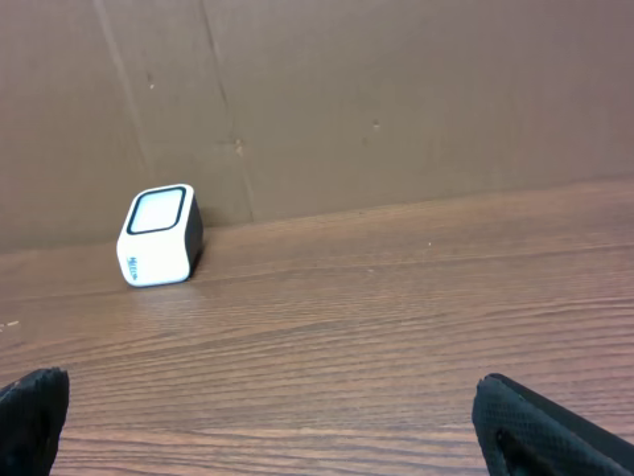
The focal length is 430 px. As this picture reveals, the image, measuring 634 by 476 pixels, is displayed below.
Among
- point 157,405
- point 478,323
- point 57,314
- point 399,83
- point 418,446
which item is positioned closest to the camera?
point 418,446

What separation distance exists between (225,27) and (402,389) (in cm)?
47.9

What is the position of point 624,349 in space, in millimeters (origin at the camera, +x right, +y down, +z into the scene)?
(226, 83, 342)

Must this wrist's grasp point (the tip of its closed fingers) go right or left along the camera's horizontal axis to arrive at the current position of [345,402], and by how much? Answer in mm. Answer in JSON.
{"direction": "right", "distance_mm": 31}

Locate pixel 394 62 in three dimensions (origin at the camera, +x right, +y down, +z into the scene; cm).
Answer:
(9.7, -22.2, 55.5)

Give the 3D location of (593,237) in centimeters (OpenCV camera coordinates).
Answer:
(29.1, -0.1, 48.5)

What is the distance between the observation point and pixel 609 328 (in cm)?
36.3

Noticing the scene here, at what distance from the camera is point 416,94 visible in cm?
57.1

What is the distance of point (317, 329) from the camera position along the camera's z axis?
40.8 cm

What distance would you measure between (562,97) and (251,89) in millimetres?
394

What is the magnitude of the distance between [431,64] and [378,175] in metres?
0.157

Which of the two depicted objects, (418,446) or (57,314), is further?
(57,314)

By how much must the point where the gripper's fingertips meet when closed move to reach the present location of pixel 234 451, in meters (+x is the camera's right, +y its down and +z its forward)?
(-0.048, 0.117, 0.204)

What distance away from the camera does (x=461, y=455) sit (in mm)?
278

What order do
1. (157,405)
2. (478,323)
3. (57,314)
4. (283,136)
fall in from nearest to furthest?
(157,405) → (478,323) → (57,314) → (283,136)

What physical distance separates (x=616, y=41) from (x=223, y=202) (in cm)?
53.5

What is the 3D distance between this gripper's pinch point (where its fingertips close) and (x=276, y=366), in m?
0.286

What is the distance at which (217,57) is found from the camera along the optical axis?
22.14 inches

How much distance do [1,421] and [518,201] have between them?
612 millimetres

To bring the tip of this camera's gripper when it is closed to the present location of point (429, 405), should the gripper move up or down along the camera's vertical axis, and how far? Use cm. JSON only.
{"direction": "down", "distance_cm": 8.5}

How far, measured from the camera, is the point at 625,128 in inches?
22.71

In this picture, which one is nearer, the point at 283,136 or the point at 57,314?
the point at 57,314

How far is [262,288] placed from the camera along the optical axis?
48.5 cm

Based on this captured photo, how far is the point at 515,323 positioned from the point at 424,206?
0.265m

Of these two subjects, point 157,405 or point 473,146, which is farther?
point 473,146

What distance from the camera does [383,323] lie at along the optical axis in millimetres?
404

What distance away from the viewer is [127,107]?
598mm
